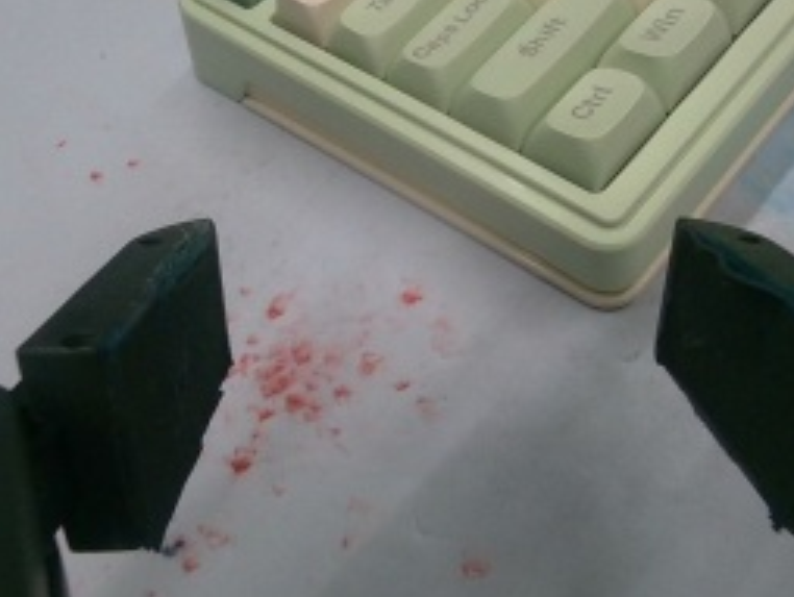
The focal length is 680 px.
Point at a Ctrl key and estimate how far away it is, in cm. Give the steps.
Position in the image: (604, 117)
Opposite edges: (557, 170), (638, 79)
Size in the image = √((638 − 557)² + (170 − 79)²) = 122 px
Actual size ≈ 2.2 cm
Depth = focal length × actual size ÷ size in the image = 680 × 2.2 ÷ 122 = 12.3 cm
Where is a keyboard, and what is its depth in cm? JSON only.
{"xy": [548, 79], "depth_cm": 13.2}
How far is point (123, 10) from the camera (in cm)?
23.9
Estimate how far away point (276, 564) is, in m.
0.127
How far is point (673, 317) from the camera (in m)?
0.104
